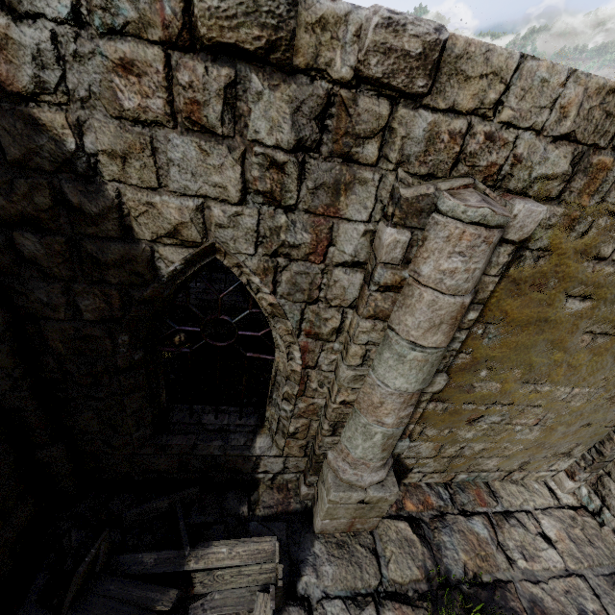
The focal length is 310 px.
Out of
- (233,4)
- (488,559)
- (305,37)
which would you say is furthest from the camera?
(488,559)

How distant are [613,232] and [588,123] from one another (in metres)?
1.26

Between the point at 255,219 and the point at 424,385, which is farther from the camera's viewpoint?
the point at 424,385

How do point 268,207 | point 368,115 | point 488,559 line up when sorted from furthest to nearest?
point 488,559 → point 268,207 → point 368,115

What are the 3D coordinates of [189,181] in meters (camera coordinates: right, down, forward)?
(-0.95, -1.02, 2.48)

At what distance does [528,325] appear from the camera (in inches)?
147

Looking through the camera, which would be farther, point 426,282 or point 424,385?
point 424,385

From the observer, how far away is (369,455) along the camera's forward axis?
3.98 metres

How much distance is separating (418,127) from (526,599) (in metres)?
6.54

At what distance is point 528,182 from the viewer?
276 cm

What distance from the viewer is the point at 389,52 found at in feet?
6.94

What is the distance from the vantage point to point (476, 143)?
2.54 meters

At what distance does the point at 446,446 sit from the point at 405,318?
336cm

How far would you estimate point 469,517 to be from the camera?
5.38 meters

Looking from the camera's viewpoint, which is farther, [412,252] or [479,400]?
[479,400]

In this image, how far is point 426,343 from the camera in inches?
117

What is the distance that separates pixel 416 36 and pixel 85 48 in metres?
2.18

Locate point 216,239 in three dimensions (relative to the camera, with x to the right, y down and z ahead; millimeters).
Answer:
(-819, -611, 2773)

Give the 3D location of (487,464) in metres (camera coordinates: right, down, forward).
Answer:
(3.31, 2.89, 5.66)

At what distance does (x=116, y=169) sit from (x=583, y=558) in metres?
8.56

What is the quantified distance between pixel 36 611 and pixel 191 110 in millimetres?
5651

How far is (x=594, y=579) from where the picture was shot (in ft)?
16.2

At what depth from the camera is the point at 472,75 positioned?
227cm
